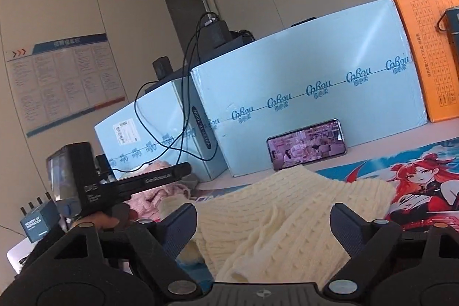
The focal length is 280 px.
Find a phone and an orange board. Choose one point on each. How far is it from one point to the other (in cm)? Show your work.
Phone: at (317, 142), depth: about 57.1 cm
Orange board: at (422, 5), depth: about 44.0 cm
Difference in the image plane: about 35.4 cm
Depth difference = 57.1 - 44.0 = 13.1 cm
Total distance = sqrt(difference in the image plane^2 + depth difference^2) = sqrt(35.4^2 + 13.1^2) = 37.7 cm
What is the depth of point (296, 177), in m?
0.474
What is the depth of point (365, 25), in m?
0.493
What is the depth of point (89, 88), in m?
2.213
